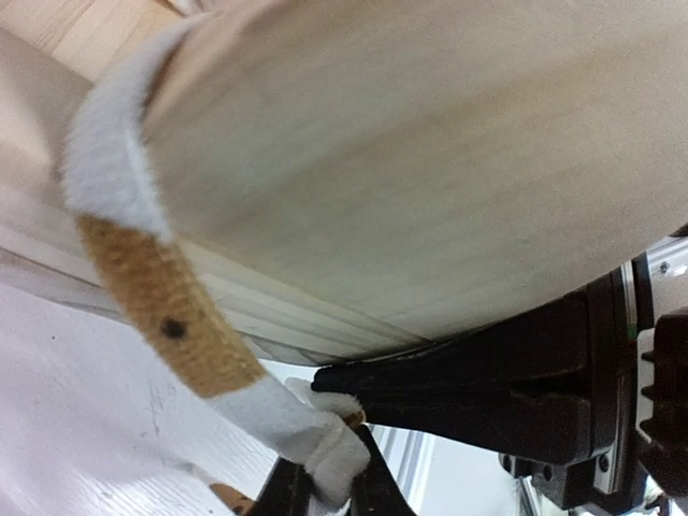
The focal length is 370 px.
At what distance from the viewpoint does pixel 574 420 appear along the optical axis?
0.075m

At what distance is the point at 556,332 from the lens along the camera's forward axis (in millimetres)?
81

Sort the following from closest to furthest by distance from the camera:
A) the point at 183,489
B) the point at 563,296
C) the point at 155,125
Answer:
the point at 155,125 → the point at 563,296 → the point at 183,489

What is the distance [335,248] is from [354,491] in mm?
53

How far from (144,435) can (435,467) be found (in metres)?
0.303

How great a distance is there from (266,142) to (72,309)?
0.145 meters

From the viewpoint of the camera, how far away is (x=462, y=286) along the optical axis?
6.3cm

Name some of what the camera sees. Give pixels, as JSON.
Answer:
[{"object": "white cushion tie", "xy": [160, 301]}]

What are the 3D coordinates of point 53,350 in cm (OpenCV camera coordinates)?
(-11.1, 3.9, 11.2)

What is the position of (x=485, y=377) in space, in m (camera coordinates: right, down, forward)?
(0.039, 0.032, 0.086)

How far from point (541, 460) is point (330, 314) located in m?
0.071

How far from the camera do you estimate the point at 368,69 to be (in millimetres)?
25

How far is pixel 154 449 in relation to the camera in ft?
0.436

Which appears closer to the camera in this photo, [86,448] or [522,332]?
[522,332]

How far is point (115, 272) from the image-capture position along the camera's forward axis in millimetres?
35

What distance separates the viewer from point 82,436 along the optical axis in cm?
10.9

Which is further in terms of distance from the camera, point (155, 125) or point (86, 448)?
point (86, 448)

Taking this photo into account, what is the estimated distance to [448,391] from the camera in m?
0.090
